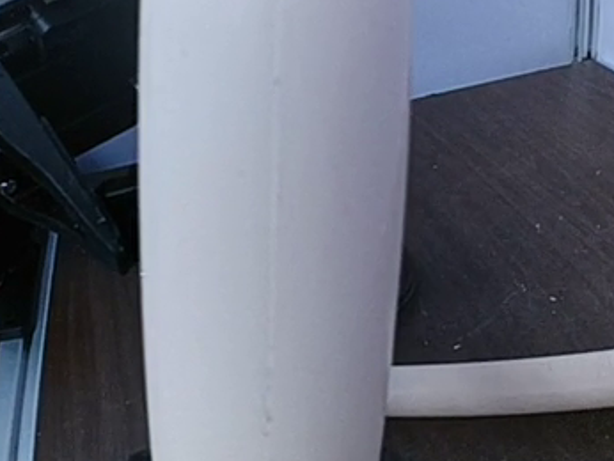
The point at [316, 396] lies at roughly 66 millimeters from the camera.
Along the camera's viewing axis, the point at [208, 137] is 59 millimeters out.
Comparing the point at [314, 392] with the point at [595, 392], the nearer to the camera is the point at [314, 392].
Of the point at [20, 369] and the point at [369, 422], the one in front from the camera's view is the point at [369, 422].
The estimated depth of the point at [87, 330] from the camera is 443 millimeters.
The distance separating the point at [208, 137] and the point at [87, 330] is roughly 425 millimeters.
